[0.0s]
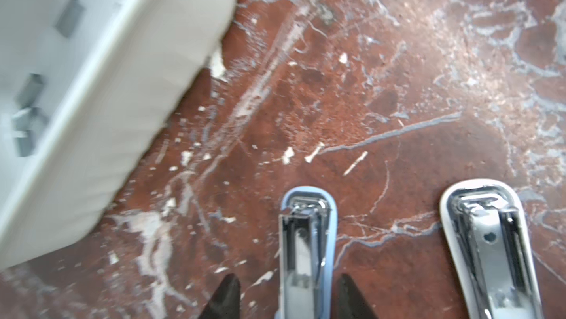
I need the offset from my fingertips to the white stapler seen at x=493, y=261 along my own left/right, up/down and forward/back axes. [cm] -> right: 7.8 cm; up: 0.3 cm; forward: 0.7 cm
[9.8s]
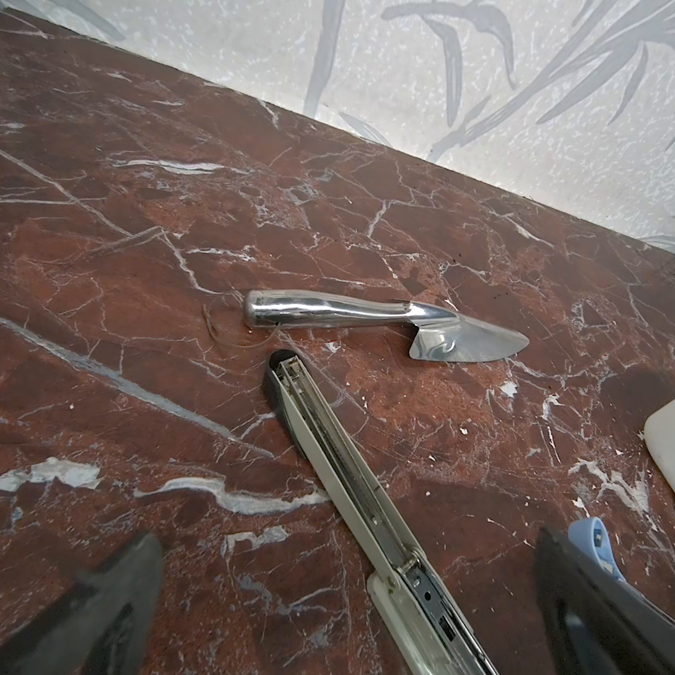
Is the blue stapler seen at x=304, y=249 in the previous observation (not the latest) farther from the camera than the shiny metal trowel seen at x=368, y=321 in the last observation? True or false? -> false
